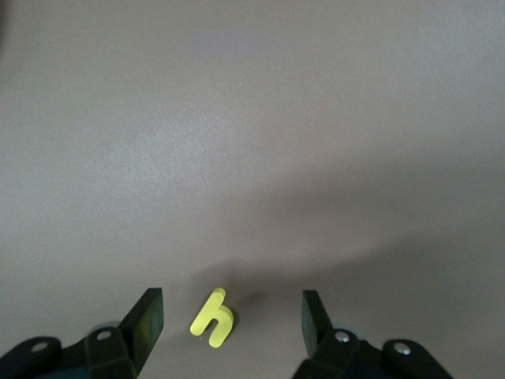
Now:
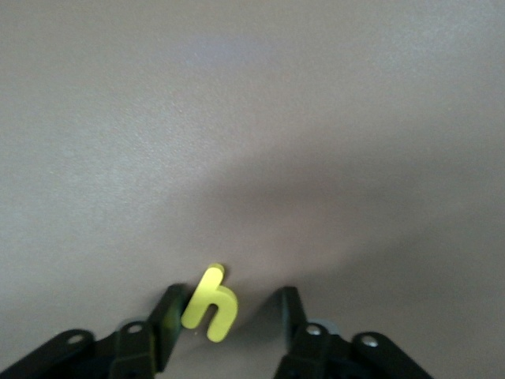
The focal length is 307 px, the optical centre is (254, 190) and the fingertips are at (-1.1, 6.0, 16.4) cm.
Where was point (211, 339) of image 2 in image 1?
[212, 345]
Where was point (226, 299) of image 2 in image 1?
[225, 315]
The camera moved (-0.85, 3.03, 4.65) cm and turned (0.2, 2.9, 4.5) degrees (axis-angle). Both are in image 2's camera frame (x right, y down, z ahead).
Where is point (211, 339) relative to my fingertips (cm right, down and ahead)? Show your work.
Same point in image 1: (212, 345)
Lens distortion: small, but the shift is too small to rely on once the turn is undone
Depth ≈ 14.7 cm
Right of the camera = (x - centre x) × depth / focal length = (211 - 254) × 14.7 / 307 = -2.1 cm
Down from the camera = (y - centre y) × depth / focal length = (339 - 190) × 14.7 / 307 = 7.1 cm
From the fingertips = (right, down, depth) - fingertips = (-2.1, 7.1, 14.7) - (-1.1, 6.0, 16.4) = (-1.0, 1.1, -1.7) cm
Between the fingers? yes
